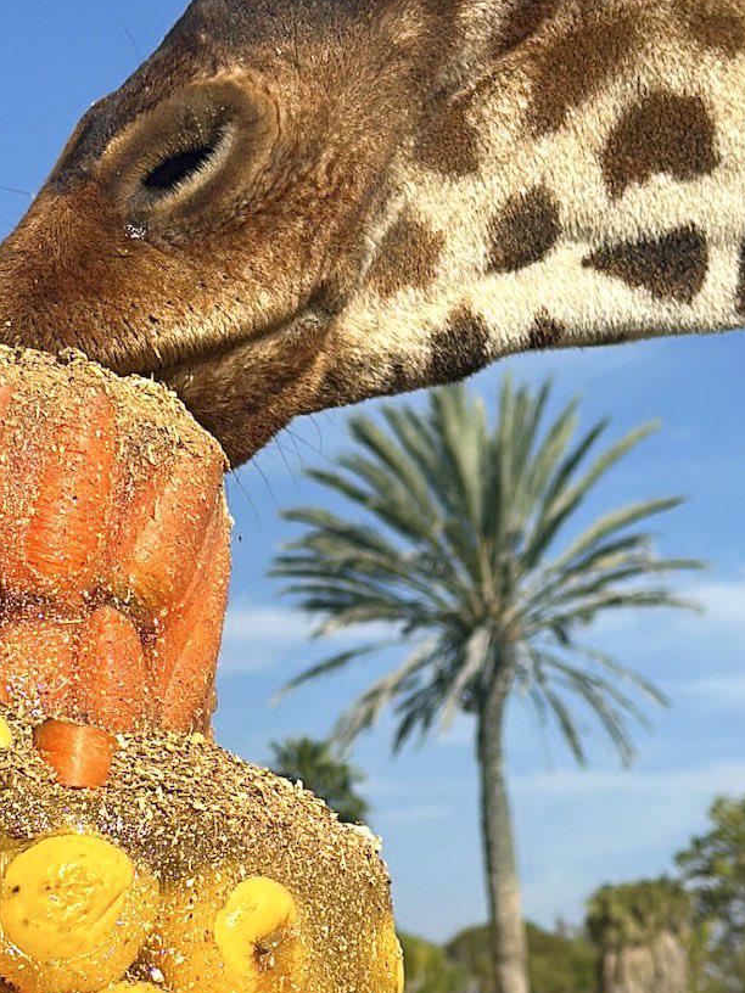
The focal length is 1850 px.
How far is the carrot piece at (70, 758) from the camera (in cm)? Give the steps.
Edge pixels: (33, 745), (117, 745)
Real size ≈ 6.5 cm
Apparent size = 117 - 33 = 84 px
Depth = focal length * real size / apparent size = 1850 * 6.5 / 84 = 143.2 cm
